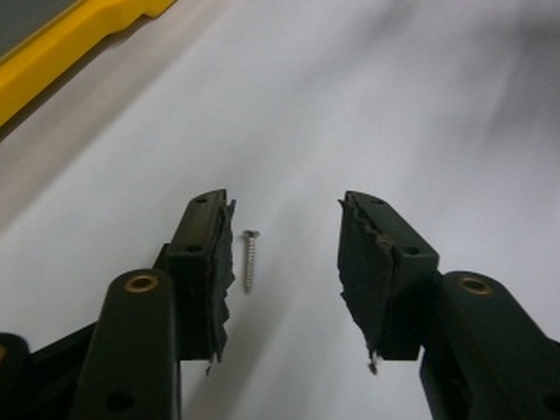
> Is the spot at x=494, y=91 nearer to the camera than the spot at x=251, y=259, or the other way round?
The spot at x=251, y=259 is nearer the lens.
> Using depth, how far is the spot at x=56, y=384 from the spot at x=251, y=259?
My estimate is 0.093m.
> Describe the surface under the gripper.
a plain white surface
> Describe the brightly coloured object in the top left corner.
a yellow-edged object with a grey middle
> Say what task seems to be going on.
picking up a small screw
